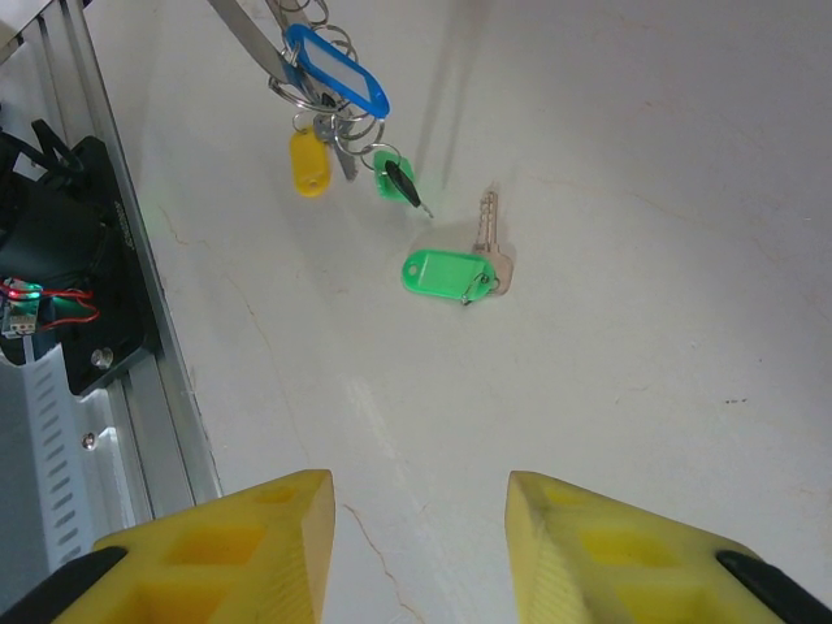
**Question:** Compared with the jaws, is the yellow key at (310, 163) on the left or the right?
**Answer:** Confirmed: left.

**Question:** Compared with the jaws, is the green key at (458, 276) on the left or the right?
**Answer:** Confirmed: right.

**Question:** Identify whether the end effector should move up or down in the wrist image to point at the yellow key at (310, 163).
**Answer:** Should be up.

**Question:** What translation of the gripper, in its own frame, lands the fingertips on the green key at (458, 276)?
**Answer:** Move 0.7 inches to the right, 0.8 inches down and 6.0 inches forward.

